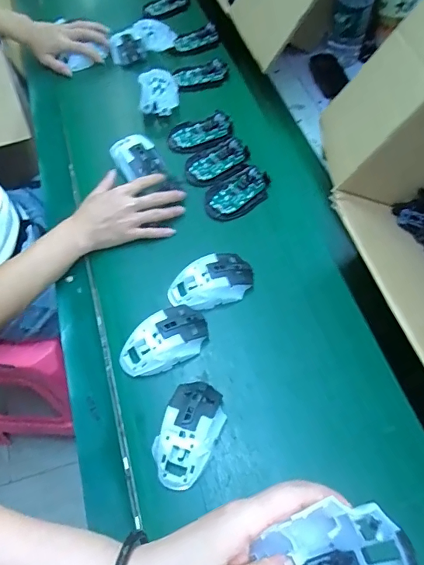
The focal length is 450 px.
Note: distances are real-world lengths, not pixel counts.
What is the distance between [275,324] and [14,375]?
1.934 ft

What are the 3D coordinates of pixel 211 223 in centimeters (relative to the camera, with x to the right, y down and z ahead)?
(0.0, -9.1, 69.1)

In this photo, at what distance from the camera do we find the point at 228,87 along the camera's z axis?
0.867m

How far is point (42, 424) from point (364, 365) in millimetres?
864

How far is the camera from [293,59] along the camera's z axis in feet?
2.906

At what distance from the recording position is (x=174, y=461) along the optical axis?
1.619ft

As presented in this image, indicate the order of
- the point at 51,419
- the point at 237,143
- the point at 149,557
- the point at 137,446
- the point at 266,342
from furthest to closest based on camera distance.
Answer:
the point at 51,419 → the point at 237,143 → the point at 266,342 → the point at 137,446 → the point at 149,557

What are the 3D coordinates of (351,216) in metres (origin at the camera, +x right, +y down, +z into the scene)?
(0.173, -0.081, 0.559)

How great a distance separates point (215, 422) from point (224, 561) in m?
0.254

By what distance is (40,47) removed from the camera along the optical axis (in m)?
0.879

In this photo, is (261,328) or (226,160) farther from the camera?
(226,160)

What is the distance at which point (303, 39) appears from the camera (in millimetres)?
855

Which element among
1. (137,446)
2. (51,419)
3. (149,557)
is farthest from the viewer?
(51,419)

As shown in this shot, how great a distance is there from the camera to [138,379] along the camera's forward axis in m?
0.568

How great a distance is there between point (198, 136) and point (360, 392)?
0.500 m

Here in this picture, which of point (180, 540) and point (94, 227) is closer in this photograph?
point (180, 540)

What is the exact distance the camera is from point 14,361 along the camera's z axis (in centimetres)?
89.5

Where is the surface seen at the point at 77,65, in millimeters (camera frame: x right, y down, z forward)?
(-273, -440, 917)

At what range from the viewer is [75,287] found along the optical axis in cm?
64.1

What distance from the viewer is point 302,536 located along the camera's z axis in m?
0.287

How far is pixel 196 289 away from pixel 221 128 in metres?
0.340

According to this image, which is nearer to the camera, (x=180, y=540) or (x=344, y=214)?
(x=180, y=540)

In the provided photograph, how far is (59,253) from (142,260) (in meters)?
0.116
